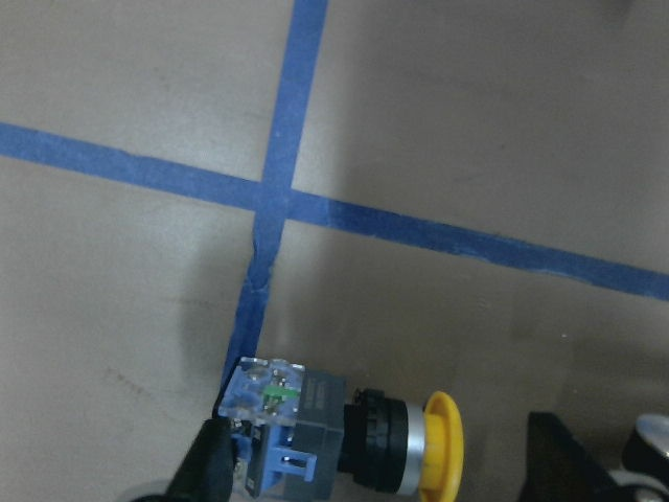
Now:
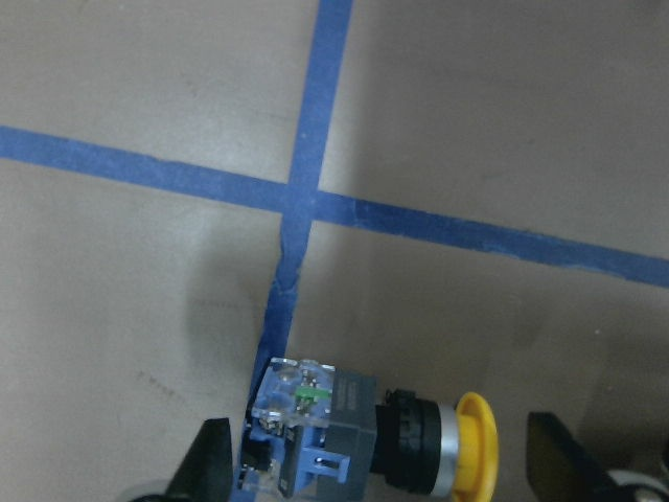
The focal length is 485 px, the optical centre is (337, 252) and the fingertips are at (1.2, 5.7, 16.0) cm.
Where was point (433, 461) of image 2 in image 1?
[399, 460]
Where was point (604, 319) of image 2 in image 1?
[571, 323]
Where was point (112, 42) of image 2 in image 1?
[84, 34]
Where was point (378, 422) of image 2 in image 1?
[345, 421]
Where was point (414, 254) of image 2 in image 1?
[386, 255]
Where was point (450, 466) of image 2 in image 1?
[416, 465]
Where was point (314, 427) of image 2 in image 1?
[281, 426]
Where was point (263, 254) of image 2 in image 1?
[236, 252]
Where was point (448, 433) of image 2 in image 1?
[415, 432]
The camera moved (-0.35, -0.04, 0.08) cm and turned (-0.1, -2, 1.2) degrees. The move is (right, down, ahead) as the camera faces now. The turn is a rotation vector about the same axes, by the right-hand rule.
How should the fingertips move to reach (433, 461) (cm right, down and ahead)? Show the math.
Match in image 1: (399, 460)
Lens distortion: small
Without the rotation = (399, 460) rotated by (0.1, 2, -1.2) degrees = (421, 459)
Shift in x = 421 - 433 = -12 px
Pixels from centre = 421 - 337 = 84 px
Depth = (focal length * move right - pixels from centre * move ahead) / shift = (485 * (-0.35) - 84 * 0.08) / (-12) = (-169.75 - 6.72) / (-12) = -176.47 / (-12) = 14.7 cm
Right of the camera = (x - centre x) * depth / focal length = (433 - 337) * 14.7 / 485 = 2.9 cm
Down from the camera = (y - centre y) * depth / focal length = (461 - 252) * 14.7 / 485 = 6.3 cm
Offset = (right, down, depth) - fingertips = (2.9, 6.3, 14.7) - (1.2, 5.7, 16.0) = (1.7, 0.6, -1.3) cm
Between the fingers? yes
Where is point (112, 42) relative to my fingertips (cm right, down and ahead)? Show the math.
Match in image 1: (84, 34)
Lens distortion: small
Without the rotation = (84, 34) rotated by (0.1, 2, -1.2) degrees = (101, 42)
Shift in x = 101 - 112 = -11 px
Pixels from centre = 101 - 337 = -236 px
Depth = (focal length * move right - pixels from centre * move ahead) / shift = (485 * (-0.35) - (-236) * 0.08) / (-11) = (-169.75 - (-18.88)) / (-11) = -150.87 / (-11) = 13.7 cm
Right of the camera = (x - centre x) * depth / focal length = (112 - 337) * 13.7 / 485 = -6.4 cm
Down from the camera = (y - centre y) * depth / focal length = (42 - 252) * 13.7 / 485 = -5.9 cm
Offset = (right, down, depth) - fingertips = (-6.4, -5.9, 13.7) - (1.2, 5.7, 16.0) = (-7.6, -11.6, -2.3) cm
Between the fingers? no
